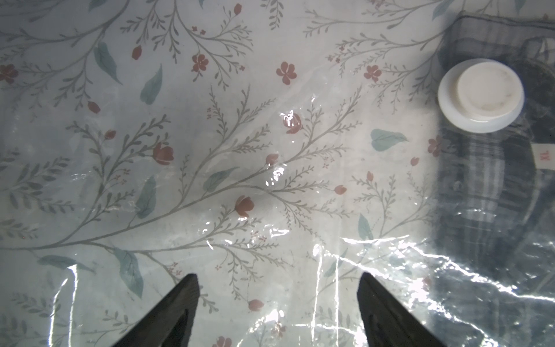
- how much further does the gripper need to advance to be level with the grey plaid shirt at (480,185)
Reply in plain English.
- Looking down the gripper's axis, the fingertips are behind the grey plaid shirt at (480,185) by 7.0 cm.
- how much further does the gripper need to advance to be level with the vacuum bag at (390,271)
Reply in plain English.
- Looking down the gripper's axis, the fingertips are behind the vacuum bag at (390,271) by 4.8 cm.
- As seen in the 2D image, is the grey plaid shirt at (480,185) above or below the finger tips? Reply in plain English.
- In the 2D image, the grey plaid shirt at (480,185) is above the finger tips.
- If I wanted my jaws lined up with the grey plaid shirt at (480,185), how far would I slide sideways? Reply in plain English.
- To be in line with the grey plaid shirt at (480,185), the fingertips should slide 16.1 cm right.
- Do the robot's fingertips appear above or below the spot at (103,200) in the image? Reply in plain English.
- In the image, the robot's fingertips are below the spot at (103,200).
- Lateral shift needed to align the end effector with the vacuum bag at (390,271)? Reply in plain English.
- Taken left-right from the claw, the vacuum bag at (390,271) is located 9.5 cm right.
